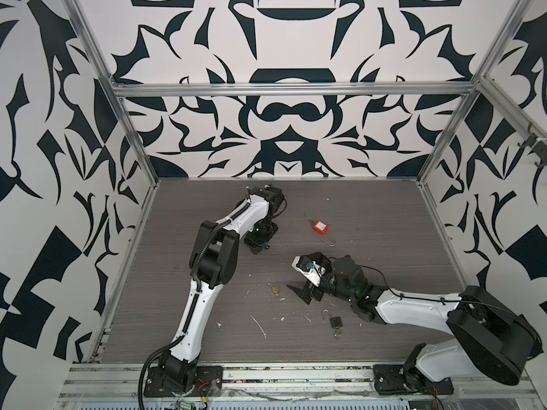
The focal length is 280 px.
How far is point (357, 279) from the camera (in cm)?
66.3
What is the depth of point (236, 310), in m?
0.887
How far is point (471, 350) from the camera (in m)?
0.462
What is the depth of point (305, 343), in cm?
82.3
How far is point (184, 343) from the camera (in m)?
0.646
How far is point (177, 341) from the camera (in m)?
0.649
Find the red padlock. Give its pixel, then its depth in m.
(319, 226), 1.064 m
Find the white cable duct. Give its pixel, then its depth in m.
(394, 409), 0.721 m
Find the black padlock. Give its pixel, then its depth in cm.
(336, 323), 85.1 cm
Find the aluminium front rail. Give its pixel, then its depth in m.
(239, 380), 0.762 m
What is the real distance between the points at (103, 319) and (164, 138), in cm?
67.6
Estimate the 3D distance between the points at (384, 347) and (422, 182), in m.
0.785
